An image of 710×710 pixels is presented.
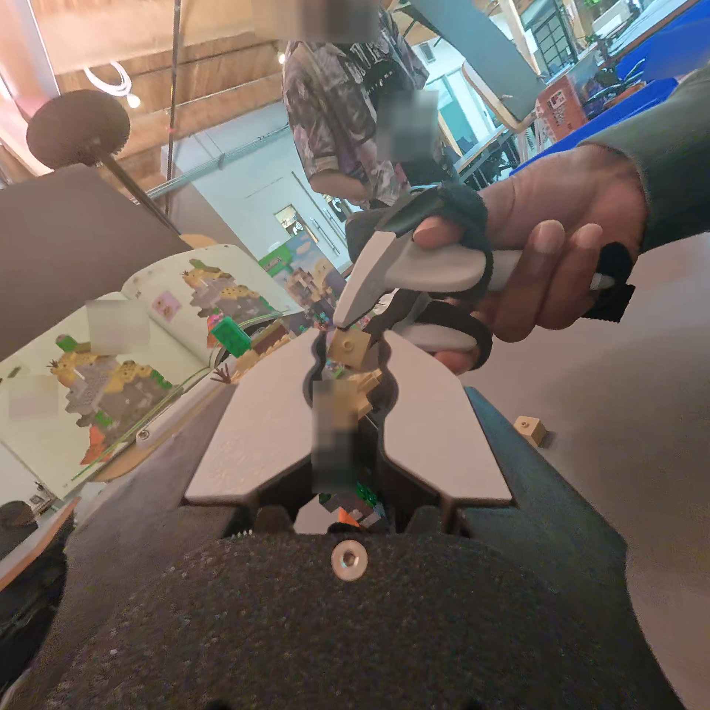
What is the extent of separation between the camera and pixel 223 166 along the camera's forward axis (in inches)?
183.33

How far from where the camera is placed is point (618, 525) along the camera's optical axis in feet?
0.511

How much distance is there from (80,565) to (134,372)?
0.392 metres

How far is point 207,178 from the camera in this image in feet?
14.869

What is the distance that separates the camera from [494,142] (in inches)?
142.21

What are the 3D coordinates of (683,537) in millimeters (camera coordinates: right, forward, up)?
(152, 138, -84)

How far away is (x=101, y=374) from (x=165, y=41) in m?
3.840

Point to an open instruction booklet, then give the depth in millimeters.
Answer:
(135, 365), 373 millimeters

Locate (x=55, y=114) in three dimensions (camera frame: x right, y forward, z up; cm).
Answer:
(-110.7, 110.2, 89.0)

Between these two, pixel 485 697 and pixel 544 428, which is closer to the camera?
pixel 485 697

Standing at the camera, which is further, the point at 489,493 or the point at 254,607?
the point at 489,493

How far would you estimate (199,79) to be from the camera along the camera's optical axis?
3.635 m

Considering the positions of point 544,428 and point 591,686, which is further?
point 544,428

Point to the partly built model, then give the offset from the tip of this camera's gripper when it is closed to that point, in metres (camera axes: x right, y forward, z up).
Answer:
(355, 507), offset (0.001, 0.089, -0.128)

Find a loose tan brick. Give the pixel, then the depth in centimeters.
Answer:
(532, 430), 21.5 centimeters

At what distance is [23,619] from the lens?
1.268 meters

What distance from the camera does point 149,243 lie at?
0.460 metres

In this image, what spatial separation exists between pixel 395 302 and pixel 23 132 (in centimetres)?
336.3

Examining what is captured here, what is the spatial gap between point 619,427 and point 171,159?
5142mm

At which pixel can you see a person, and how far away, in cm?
(338, 115), 97.5 cm

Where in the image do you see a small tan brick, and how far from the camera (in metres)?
[347,346], 0.132 metres

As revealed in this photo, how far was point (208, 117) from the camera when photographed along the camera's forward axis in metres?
3.997
